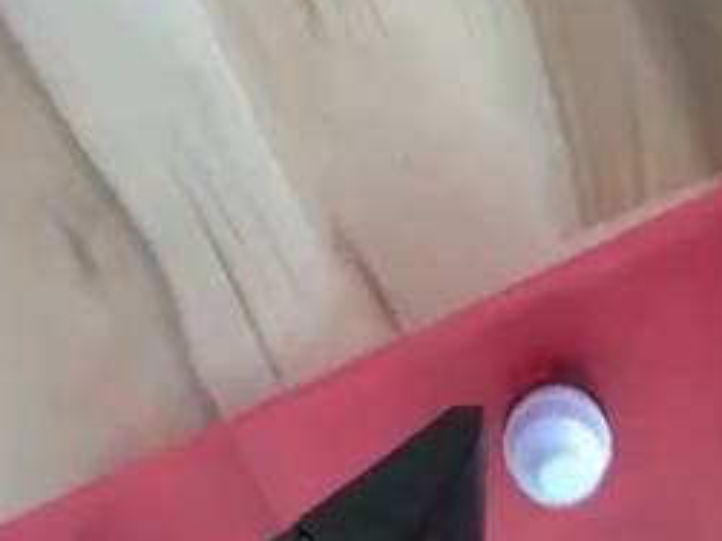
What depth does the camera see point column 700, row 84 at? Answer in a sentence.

In camera coordinates, point column 700, row 84 has a depth of 173 millimetres.

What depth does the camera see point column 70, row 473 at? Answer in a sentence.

In camera coordinates, point column 70, row 473 has a depth of 203 millimetres.

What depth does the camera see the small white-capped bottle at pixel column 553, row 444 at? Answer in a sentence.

In camera coordinates, the small white-capped bottle at pixel column 553, row 444 has a depth of 139 millimetres.

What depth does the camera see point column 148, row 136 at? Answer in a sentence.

In camera coordinates, point column 148, row 136 has a depth of 195 millimetres.

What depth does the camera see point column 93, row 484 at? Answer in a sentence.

In camera coordinates, point column 93, row 484 has a depth of 203 millimetres.

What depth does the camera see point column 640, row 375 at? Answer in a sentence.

In camera coordinates, point column 640, row 375 has a depth of 179 millimetres.

